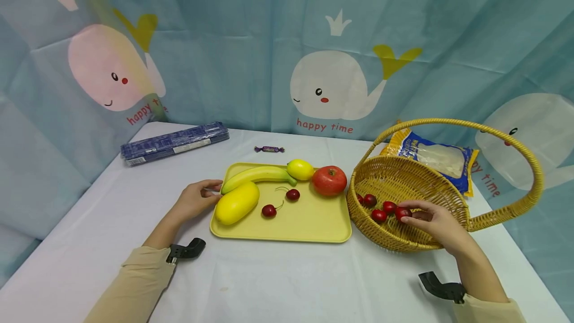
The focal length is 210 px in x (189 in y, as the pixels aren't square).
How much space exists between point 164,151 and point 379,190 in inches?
22.55

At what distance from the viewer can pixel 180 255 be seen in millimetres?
368

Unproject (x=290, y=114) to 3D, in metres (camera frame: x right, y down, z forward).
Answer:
(-0.009, -0.163, 0.649)

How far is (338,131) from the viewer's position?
26.85 inches

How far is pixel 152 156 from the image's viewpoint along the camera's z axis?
53.5cm

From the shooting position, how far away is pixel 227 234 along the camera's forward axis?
430 millimetres

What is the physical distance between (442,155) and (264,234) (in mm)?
545

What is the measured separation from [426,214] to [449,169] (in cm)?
22.8

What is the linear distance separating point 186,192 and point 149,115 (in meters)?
0.404

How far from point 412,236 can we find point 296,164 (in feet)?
1.058

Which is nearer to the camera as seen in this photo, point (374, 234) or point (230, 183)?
point (374, 234)

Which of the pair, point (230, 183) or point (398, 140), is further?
point (398, 140)

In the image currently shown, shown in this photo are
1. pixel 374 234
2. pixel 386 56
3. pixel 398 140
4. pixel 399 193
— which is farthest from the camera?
pixel 398 140

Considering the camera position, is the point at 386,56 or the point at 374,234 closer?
the point at 374,234

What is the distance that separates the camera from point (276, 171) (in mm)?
519

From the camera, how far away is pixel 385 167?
1.857 feet

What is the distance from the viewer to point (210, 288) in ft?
1.206

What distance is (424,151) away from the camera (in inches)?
23.67

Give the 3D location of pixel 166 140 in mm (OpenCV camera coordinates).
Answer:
(-340, -64, 560)

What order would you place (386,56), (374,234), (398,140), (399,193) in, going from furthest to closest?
(398,140), (399,193), (386,56), (374,234)

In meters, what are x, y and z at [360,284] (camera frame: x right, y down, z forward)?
(0.130, 0.263, 0.400)

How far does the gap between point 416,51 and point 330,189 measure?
410 millimetres

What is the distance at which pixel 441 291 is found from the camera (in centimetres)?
35.1
